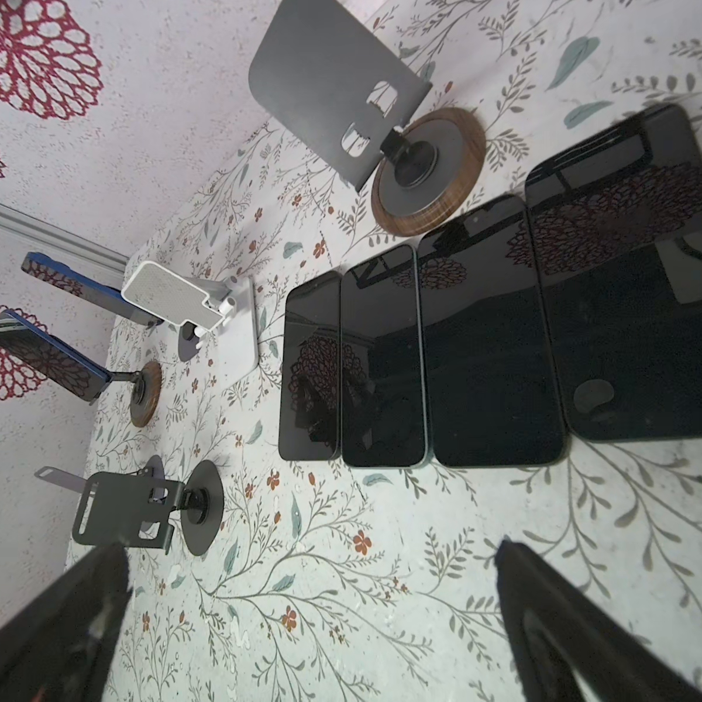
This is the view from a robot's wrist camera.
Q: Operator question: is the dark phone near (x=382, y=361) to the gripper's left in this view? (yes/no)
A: No
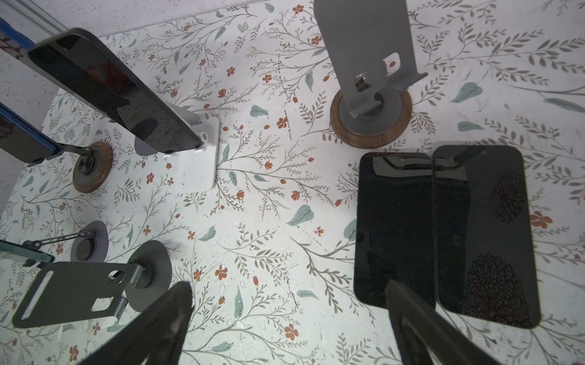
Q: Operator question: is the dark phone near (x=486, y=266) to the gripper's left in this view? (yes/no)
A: No
